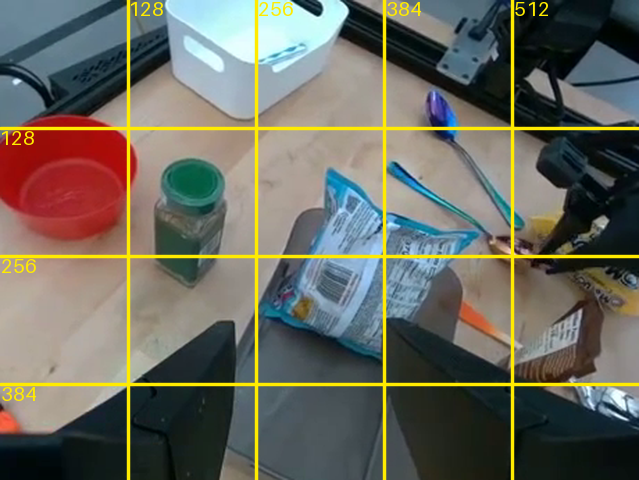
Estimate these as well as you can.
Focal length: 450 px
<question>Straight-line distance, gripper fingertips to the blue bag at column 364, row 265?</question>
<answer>8.5 in.</answer>
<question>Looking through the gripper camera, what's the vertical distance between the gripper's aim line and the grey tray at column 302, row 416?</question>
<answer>7.0 in down.</answer>
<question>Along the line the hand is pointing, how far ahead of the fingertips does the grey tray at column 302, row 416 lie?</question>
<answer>7.3 in.</answer>
